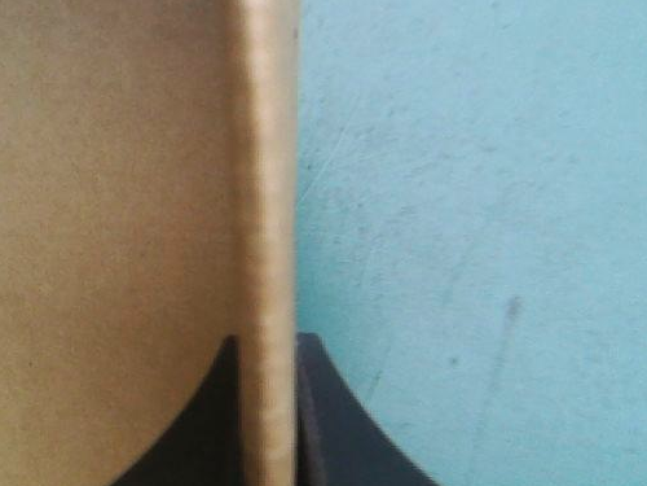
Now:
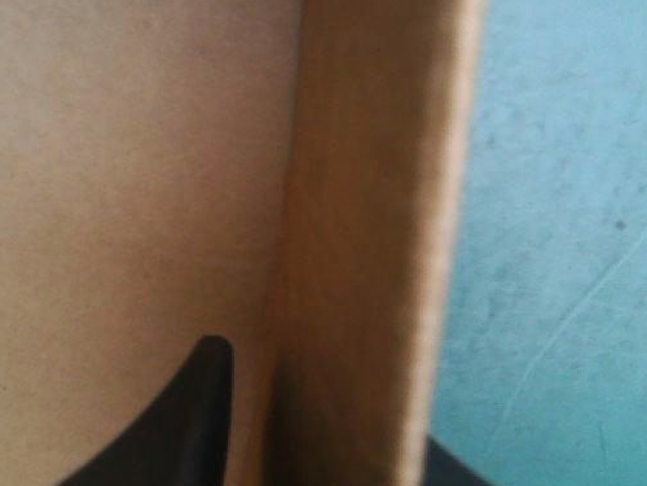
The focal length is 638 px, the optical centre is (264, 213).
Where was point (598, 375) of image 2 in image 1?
[310, 243]
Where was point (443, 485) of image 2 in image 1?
on the gripper
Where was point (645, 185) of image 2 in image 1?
[317, 148]
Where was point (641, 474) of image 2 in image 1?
[340, 297]
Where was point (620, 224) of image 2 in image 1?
[308, 167]
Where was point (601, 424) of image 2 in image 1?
[315, 270]
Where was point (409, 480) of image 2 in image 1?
on the gripper
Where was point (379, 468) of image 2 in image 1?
on the gripper
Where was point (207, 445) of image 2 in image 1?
on the gripper
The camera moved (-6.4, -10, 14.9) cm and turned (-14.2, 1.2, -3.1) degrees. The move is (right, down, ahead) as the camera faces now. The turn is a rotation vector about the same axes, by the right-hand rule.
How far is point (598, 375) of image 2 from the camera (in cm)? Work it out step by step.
Match in image 1: (310, 243)
Lens distortion: small
Corrected for the turn = (310, 243) rotated by (14.2, -1.2, 3.1) degrees = (300, 85)
Shift in x = 300 - 598 = -298 px
Pixels from centre = 300 - 264 = 36 px
Depth = (focal length * move right - pixels from centre * move ahead) / shift = (638 * (-6.4) - 36 * 14.9) / (-298) = (-4083.2 - 536.4) / (-298) = -4619.6 / (-298) = 15.5 cm
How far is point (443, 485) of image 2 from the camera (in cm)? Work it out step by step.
Match in image 1: it moves with the camera, so can't triangulate
Depth by eye: about 7.3 cm
